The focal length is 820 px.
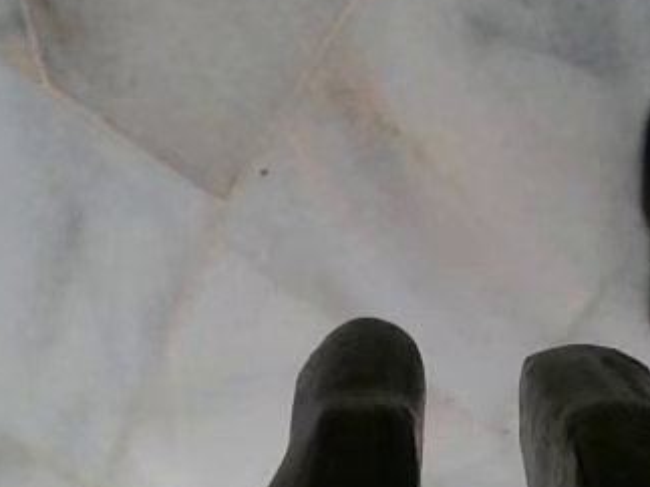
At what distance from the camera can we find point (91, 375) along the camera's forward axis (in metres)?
0.703

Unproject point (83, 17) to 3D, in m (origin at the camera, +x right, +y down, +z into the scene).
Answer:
(-0.182, -0.171, 0.665)

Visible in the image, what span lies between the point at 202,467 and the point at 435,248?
27.5cm

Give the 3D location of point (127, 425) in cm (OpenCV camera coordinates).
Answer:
(-16.6, 15.7, 70.1)

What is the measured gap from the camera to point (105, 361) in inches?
27.48

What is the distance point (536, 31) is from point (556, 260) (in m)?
0.168

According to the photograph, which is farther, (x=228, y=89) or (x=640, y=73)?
(x=228, y=89)

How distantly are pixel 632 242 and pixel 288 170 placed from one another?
0.267 meters

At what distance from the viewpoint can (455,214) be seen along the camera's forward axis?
61.6 centimetres

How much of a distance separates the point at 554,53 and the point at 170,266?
34.0 cm

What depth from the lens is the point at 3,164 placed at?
2.287 feet

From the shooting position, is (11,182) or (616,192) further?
(11,182)

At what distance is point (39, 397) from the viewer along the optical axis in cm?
71.8

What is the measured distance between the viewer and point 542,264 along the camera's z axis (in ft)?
1.987

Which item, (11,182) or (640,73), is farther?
(11,182)

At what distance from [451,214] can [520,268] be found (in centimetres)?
6.7

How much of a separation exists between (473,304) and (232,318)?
0.195m

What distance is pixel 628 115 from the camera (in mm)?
580

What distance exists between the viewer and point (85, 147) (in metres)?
0.678

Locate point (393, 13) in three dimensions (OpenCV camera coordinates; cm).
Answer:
(5.2, -16.6, 61.0)

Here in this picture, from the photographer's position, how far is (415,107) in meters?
0.614
